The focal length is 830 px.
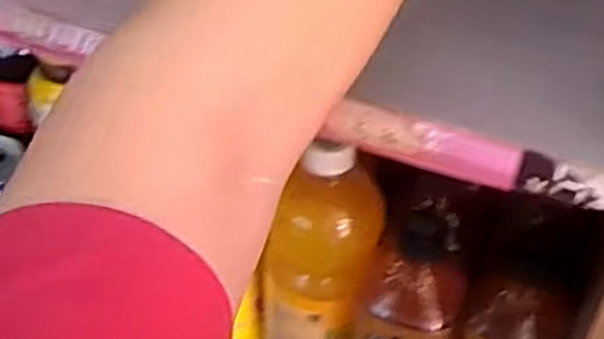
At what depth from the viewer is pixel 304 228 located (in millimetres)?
523

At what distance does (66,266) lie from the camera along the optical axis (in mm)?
227

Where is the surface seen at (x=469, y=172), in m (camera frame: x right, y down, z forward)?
(0.071, 0.001, 0.353)

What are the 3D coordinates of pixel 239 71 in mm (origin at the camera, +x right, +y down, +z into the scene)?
(-19, -31, 265)

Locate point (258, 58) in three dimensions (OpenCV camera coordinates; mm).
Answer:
(-14, -35, 268)

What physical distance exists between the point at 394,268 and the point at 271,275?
0.104 metres

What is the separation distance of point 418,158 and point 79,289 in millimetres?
172

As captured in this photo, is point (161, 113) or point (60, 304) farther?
point (161, 113)

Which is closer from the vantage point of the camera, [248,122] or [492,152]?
[248,122]

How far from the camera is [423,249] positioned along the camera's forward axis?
0.476 m

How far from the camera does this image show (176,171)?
0.857 feet

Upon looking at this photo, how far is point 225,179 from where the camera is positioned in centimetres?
27.0

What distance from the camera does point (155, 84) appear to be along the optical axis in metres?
0.255

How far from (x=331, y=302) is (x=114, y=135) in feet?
1.039

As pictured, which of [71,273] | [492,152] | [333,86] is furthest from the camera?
[492,152]

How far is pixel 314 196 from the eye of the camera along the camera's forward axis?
51.6 centimetres

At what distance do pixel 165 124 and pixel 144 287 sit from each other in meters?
0.050

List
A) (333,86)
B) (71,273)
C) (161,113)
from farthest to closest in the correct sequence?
(333,86), (161,113), (71,273)

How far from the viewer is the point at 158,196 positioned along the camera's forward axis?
261 millimetres

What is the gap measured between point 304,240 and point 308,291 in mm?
40

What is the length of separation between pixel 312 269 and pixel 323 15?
0.934 ft

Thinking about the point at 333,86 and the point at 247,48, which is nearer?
the point at 247,48

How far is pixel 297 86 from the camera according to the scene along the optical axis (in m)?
0.281
